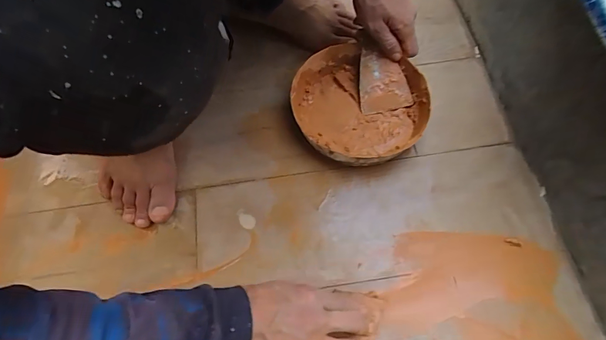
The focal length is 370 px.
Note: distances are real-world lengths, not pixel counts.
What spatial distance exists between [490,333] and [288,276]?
0.756 feet

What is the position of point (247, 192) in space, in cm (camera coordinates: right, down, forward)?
(-7.4, 3.0, 49.2)

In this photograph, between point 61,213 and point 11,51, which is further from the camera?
point 61,213

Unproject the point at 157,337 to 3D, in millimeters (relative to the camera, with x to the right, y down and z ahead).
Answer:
(-113, 130, 286)

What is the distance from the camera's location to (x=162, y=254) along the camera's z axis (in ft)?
1.524

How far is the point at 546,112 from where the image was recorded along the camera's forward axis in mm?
437

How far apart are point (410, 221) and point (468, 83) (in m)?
0.234

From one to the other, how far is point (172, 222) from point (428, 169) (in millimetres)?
343

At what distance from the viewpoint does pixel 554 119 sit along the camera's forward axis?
16.77 inches

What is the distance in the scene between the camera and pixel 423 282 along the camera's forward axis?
43.6 centimetres

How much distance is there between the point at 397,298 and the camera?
1.402 feet

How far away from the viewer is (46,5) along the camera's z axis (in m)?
0.113

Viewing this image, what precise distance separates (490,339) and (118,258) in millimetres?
444

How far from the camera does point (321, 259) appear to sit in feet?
1.498

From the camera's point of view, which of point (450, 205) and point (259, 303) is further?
point (450, 205)

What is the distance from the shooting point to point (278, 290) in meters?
0.358

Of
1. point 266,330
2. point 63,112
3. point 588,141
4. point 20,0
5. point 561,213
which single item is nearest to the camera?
point 20,0

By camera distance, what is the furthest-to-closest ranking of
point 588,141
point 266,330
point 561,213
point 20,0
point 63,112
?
1. point 561,213
2. point 588,141
3. point 266,330
4. point 63,112
5. point 20,0

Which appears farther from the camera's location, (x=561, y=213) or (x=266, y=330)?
(x=561, y=213)

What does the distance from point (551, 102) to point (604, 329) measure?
25.8 centimetres

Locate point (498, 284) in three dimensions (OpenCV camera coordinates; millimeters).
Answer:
(228, 133, 432)

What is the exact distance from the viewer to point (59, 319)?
0.246 metres

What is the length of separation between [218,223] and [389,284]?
0.224 m
